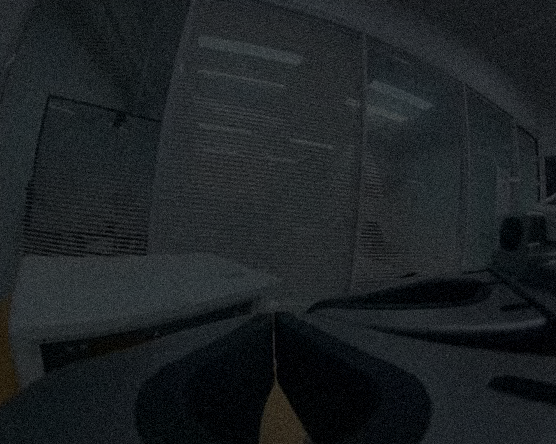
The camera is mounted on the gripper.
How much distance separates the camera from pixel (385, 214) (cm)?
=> ~143cm
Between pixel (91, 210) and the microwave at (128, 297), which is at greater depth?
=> pixel (91, 210)
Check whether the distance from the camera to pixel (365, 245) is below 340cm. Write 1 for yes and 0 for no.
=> 1
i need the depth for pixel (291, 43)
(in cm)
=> ~116cm
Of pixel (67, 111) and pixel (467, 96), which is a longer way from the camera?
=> pixel (467, 96)
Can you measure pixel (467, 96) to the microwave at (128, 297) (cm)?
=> ~258cm
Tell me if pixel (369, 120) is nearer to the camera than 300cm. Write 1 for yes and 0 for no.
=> 1
